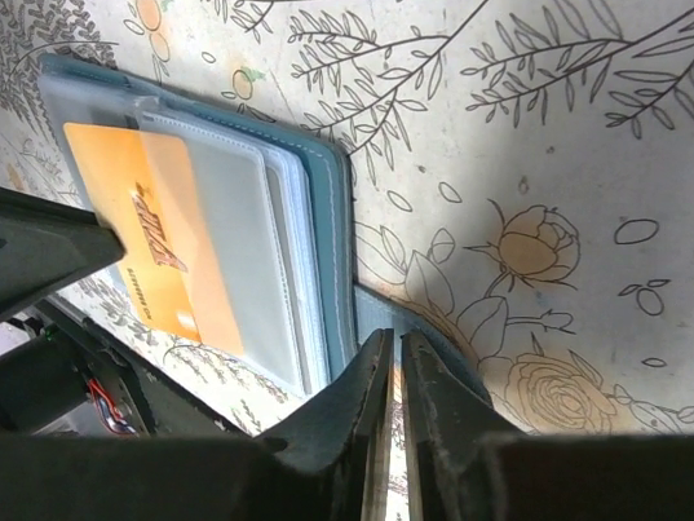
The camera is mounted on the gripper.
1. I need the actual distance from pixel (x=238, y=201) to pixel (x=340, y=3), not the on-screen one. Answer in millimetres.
About 65 mm apart.
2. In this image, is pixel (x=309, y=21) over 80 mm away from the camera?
Yes
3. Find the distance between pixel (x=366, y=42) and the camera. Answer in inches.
Roughly 5 in.
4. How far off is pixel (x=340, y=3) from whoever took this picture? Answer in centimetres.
Pixel (x=340, y=3) sits about 12 cm away.
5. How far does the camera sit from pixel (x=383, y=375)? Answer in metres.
That's 0.12 m.
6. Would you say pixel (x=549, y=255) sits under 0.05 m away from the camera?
No
